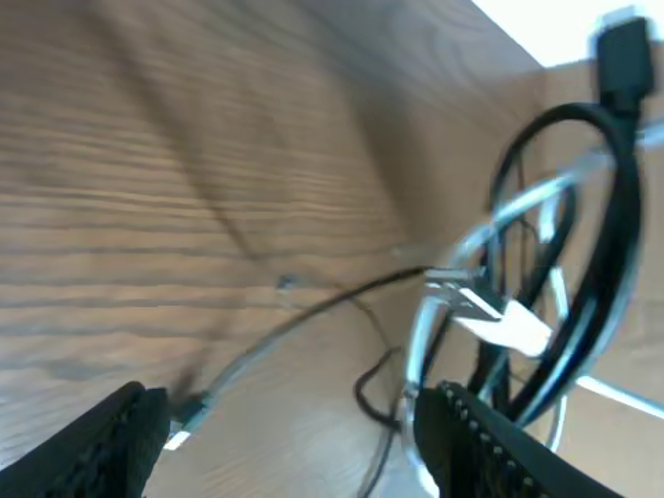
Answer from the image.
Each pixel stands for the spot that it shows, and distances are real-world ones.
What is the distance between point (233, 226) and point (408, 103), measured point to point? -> approx. 258 millimeters
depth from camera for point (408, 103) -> approx. 455 millimeters
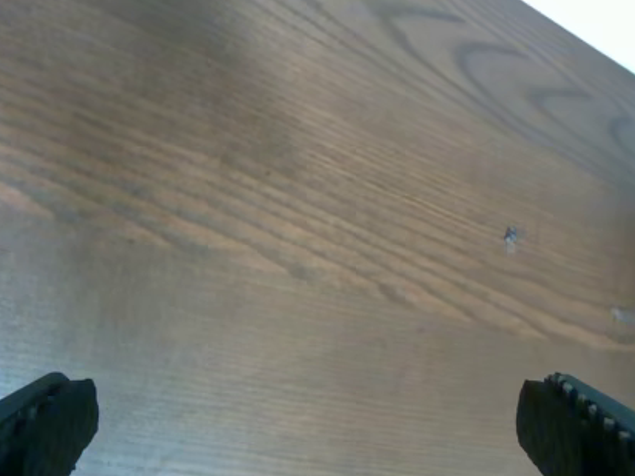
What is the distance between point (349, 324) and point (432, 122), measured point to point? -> approx. 199 millimeters
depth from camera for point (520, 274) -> approx. 486 millimeters
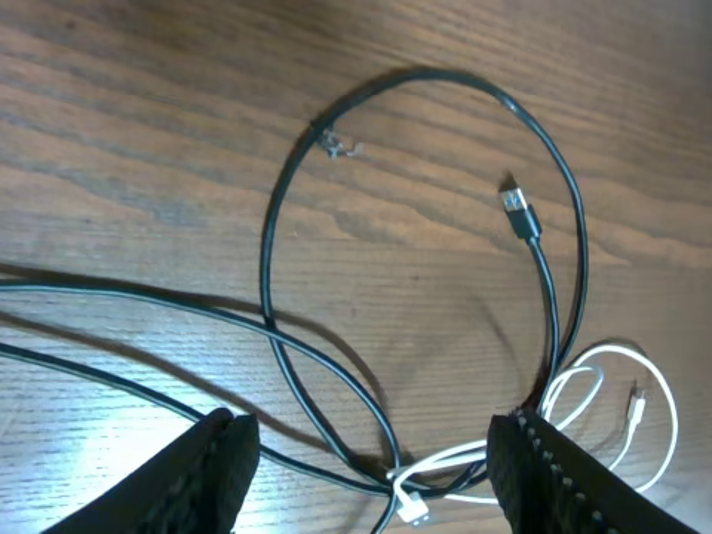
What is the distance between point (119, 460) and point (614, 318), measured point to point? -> approx. 299 millimeters
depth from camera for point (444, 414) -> approx. 273 millimeters
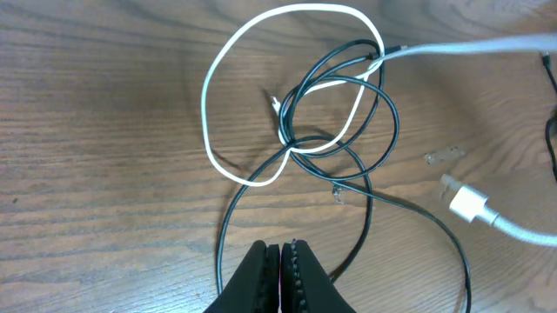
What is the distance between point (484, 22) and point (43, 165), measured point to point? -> approx. 658 millimeters
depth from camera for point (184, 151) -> approx. 255 millimeters
